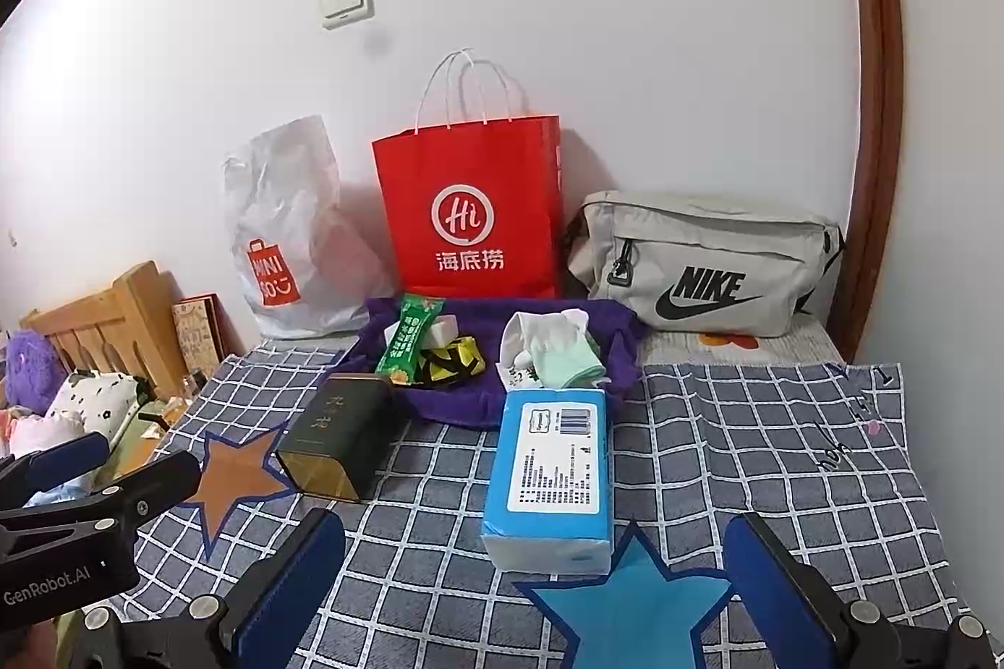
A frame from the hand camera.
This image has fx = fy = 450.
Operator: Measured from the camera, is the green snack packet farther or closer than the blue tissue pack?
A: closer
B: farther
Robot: B
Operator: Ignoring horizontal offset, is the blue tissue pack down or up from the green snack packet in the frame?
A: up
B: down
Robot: B
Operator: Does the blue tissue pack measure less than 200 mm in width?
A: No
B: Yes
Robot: B
